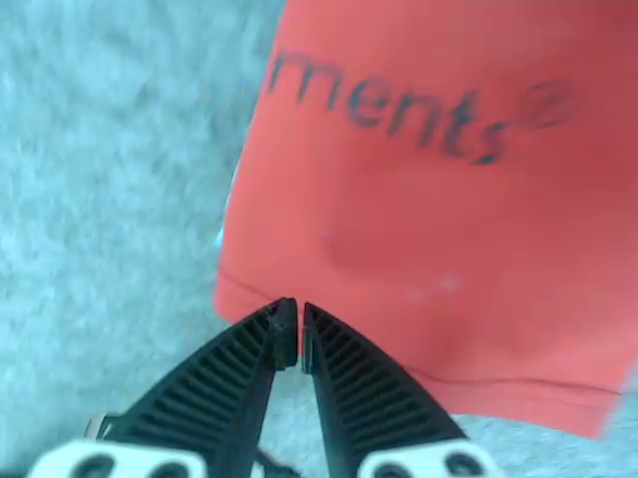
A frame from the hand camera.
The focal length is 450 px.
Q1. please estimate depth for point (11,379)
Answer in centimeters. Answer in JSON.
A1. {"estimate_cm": 25.8}

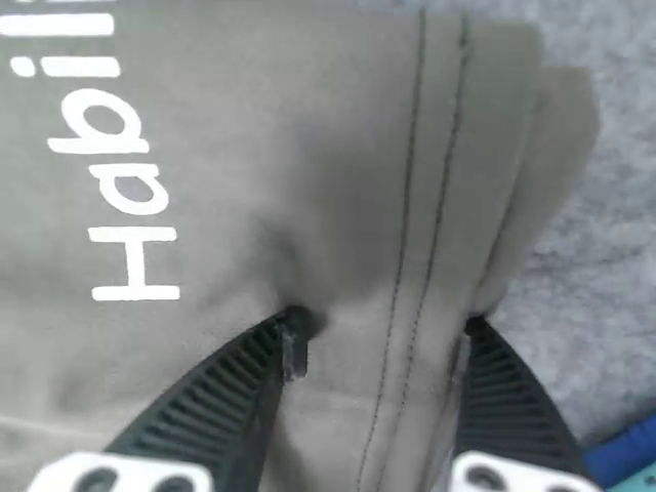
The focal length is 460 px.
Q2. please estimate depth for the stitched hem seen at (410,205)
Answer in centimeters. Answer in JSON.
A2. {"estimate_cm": 9.3}

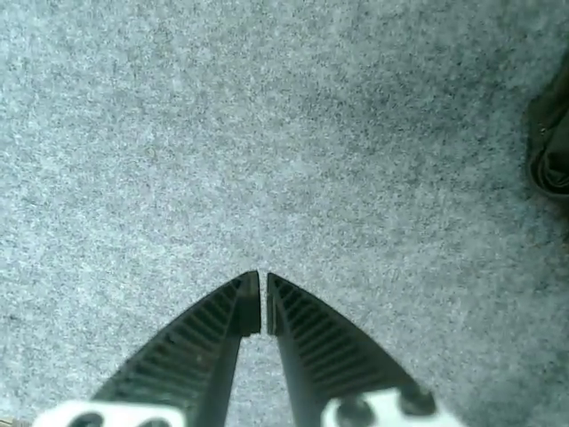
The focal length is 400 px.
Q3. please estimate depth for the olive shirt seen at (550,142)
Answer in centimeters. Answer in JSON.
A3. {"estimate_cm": 20.2}

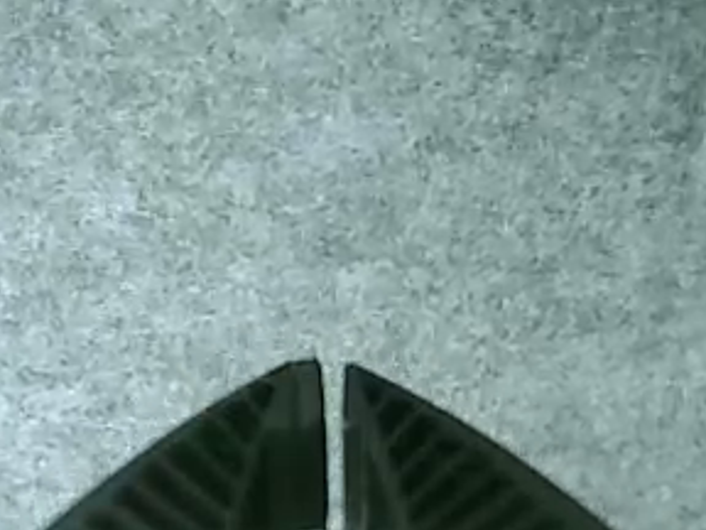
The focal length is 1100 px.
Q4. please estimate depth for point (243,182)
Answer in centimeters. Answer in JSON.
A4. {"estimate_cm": 21.7}

